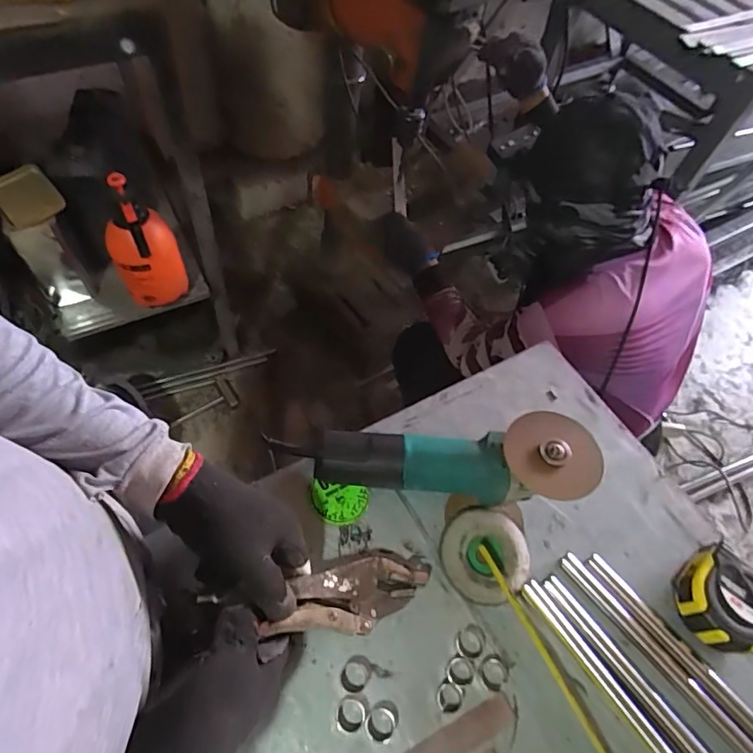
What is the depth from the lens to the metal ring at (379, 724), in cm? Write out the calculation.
Edge pixels: (381, 706), (381, 742)
Real size parallel to the image plane ≈ 3.2 cm
Apparent size = 742 − 706 = 36 px
Focal length ≈ 500 px
Distance from the camera = focal length × real size ÷ apparent size = 500 × 3.2 ÷ 36 = 44.4 cm
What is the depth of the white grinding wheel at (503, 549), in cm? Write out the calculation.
Edge pixels: (484, 508), (484, 605)
Real size parallel to the image plane ≈ 9.8 cm
Apparent size = 605 − 508 = 97 px
Distance from the camera = focal length × real size ÷ apparent size = 500 × 9.8 ÷ 97 = 50.5 cm
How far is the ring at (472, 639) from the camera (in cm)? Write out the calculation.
Edge pixels: (470, 624), (470, 658)
Real size parallel to the image plane ≈ 3.2 cm
Apparent size = 658 − 624 = 34 px
Distance from the camera = focal length × real size ÷ apparent size = 500 × 3.2 ÷ 34 = 47.1 cm
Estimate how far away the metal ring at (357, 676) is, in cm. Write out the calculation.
Edge pixels: (356, 656), (356, 693)
Real size parallel to the image plane ≈ 3.4 cm
Apparent size = 693 − 656 = 37 px
Distance from the camera = focal length × real size ÷ apparent size = 500 × 3.4 ÷ 37 = 45.9 cm
